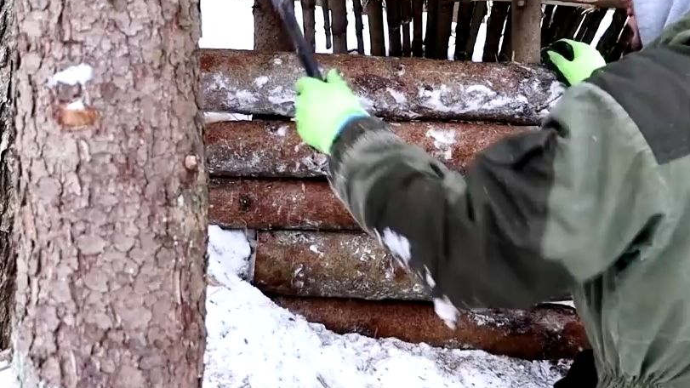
breadth of the jacket sleeve at pixel (x=509, y=203) = 0.21 m
the man's green glove at pixel (x=324, y=109) measured width = 0.11 m
depth of the jacket sleeve at pixel (x=509, y=203) = 1.32 m
